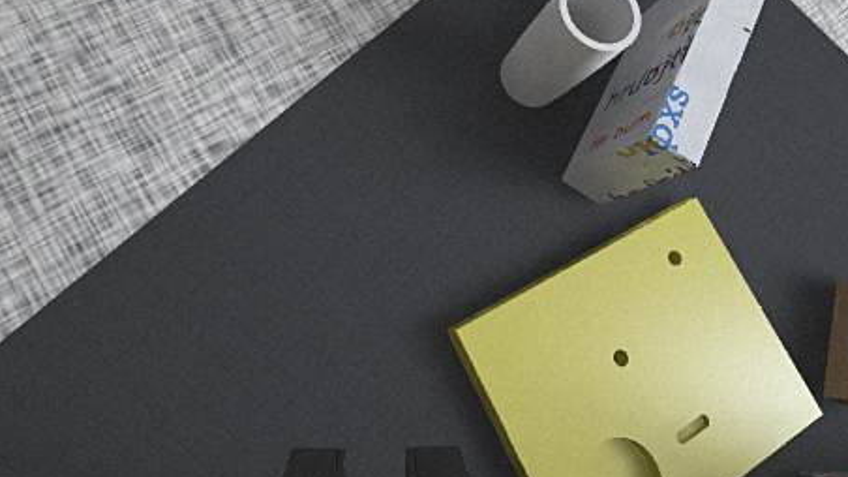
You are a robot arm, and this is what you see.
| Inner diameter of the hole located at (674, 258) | 8mm |
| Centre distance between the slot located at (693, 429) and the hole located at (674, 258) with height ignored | 75mm |
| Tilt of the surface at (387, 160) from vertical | 90° |
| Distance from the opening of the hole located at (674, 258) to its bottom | 5mm |
